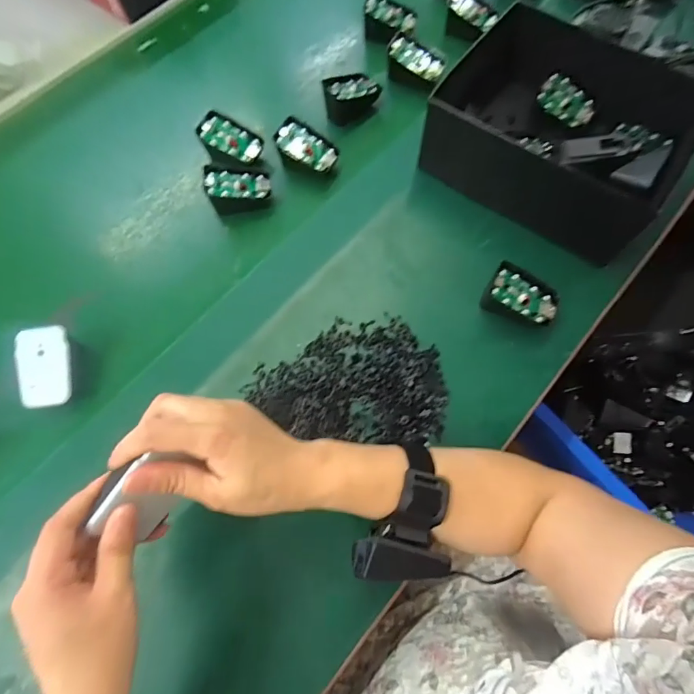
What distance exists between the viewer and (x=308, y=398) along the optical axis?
0.406m

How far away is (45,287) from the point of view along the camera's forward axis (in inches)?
21.72

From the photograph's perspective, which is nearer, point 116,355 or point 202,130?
point 116,355

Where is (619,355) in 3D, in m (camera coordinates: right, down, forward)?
(0.392, 0.013, 0.627)

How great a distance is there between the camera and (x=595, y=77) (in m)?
0.478

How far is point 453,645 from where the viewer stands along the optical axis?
37.2 cm

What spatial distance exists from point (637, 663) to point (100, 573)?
280 mm

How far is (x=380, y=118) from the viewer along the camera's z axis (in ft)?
1.772

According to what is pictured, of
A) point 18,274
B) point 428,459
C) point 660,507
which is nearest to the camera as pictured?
point 428,459

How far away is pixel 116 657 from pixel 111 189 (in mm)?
540

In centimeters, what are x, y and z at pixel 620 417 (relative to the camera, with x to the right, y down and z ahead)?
(38.3, 10.0, 60.9)

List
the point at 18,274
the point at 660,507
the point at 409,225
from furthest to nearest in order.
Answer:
the point at 660,507, the point at 18,274, the point at 409,225

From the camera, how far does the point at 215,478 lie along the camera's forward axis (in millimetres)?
281

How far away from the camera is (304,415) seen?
1.307 feet

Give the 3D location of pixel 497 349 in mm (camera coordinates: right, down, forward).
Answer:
(147, 2, 428)

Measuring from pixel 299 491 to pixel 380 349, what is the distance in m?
0.174

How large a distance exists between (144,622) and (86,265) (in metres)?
0.438

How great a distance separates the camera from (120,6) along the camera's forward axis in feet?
1.871

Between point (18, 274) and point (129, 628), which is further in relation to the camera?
point (18, 274)

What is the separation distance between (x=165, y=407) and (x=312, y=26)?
2.415ft

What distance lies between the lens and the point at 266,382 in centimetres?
41.1

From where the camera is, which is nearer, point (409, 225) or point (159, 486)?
point (159, 486)

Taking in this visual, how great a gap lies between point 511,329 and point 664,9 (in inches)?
19.07
